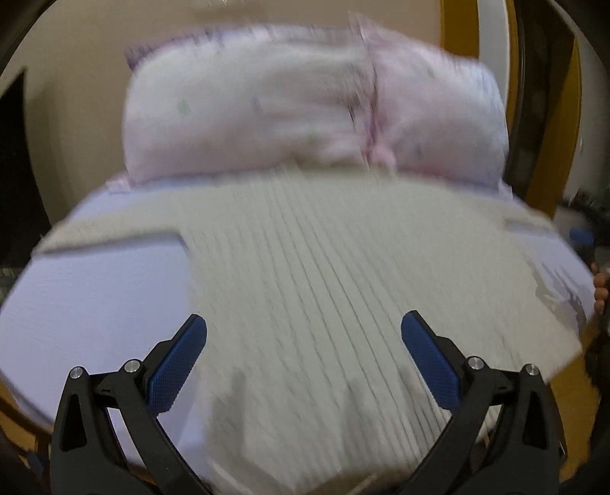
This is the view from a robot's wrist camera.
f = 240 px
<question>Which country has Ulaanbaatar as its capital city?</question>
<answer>Mongolia</answer>
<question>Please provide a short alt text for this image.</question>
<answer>A robotic gripper is positioned before a pale ribbed garment laid flat on a bed.</answer>
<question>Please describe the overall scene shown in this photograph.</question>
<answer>A pale, ribbed long-sleeved garment is spread out across a light lavender surface, with pale printed pillows behind it. Two black gripper fingers with blue pads extend into the view from the bottom. A plain beige wall and a yellowish-brown frame are visible in the background.</answer>
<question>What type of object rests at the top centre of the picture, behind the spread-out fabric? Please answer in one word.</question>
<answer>Pillow</answer>
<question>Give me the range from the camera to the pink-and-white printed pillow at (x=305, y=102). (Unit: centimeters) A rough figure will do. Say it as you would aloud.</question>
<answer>thirty-three centimetres</answer>
